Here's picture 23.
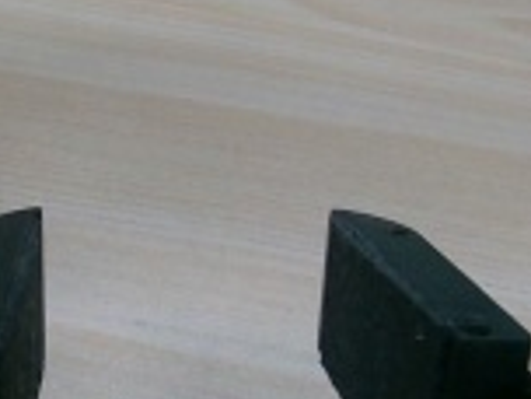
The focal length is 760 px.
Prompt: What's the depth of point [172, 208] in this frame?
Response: roughly 181 mm

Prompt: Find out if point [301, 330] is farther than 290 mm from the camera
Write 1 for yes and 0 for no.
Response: 0

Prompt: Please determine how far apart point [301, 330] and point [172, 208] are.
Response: roughly 43 mm

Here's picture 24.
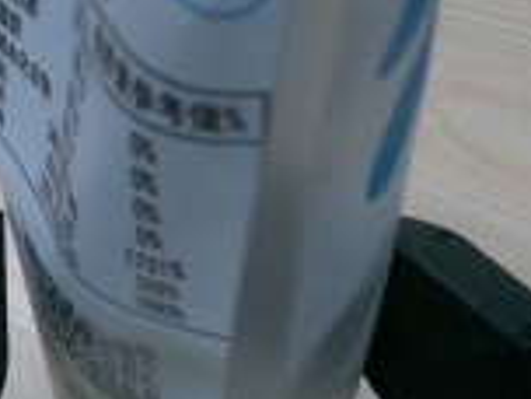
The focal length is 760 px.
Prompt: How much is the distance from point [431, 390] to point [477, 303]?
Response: roughly 13 mm

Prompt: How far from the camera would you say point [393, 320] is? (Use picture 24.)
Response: roughly 94 mm

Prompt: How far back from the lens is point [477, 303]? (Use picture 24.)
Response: roughly 81 mm

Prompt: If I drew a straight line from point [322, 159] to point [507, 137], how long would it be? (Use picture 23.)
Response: roughly 52 mm

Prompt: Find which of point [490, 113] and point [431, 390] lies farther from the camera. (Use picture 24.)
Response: point [490, 113]

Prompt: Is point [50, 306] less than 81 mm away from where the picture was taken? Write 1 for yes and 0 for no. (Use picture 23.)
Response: 0

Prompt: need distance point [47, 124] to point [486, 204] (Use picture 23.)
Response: roughly 112 mm

